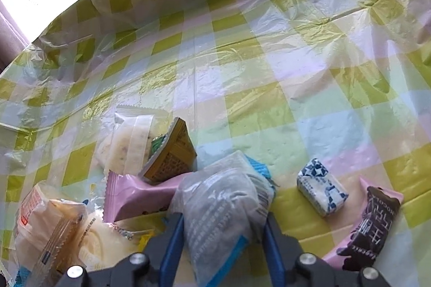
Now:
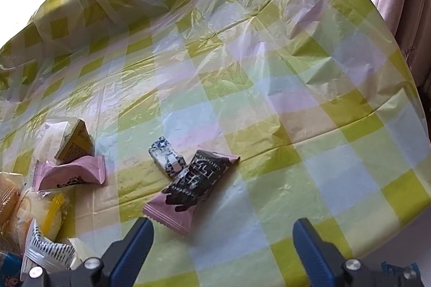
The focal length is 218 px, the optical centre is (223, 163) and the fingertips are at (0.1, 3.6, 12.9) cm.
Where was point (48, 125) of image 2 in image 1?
[120, 118]
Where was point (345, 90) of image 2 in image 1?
out of view
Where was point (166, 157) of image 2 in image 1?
[327, 193]
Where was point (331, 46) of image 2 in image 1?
out of view
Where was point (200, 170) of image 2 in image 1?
[382, 222]
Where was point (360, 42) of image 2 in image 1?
out of view
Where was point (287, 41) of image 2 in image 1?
[415, 45]
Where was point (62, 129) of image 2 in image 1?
[144, 128]
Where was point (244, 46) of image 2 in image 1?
[372, 41]
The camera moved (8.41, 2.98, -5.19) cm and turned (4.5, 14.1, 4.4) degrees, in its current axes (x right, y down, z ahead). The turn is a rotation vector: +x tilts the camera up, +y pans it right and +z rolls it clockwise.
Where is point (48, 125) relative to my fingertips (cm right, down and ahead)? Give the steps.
In image 1: (120, 118)
Lens distortion: too large to triangulate
Depth: about 20.5 cm
Right of the camera: about -22.0 cm
Down from the camera: about -4.8 cm
Offset = (right, down, depth) - fingertips = (-22.0, -4.8, 20.5) - (0.1, 3.6, 12.9) = (-22.1, -8.4, 7.6) cm
If I closed now, would that point be between the fingertips? no
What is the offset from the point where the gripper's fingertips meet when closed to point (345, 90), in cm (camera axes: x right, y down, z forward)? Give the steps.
In image 1: out of view, so can't triangulate
Depth: about 21.4 cm
Right of the camera: about 14.2 cm
Down from the camera: about -8.4 cm
Offset = (right, down, depth) - fingertips = (14.2, -8.4, 21.4) - (0.1, 3.6, 12.9) = (14.1, -12.0, 8.5) cm
If I closed now, would that point be between the fingertips? no
